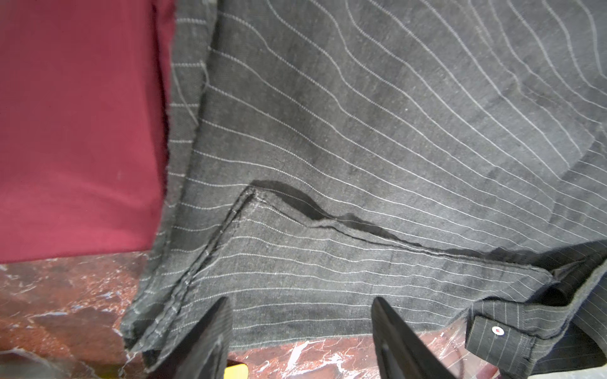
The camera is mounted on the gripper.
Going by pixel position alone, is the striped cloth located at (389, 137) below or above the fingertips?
Above.

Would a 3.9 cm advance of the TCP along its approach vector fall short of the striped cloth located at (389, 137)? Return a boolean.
True

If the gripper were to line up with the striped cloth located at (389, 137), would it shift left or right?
Right.

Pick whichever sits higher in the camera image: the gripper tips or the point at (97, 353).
The gripper tips.

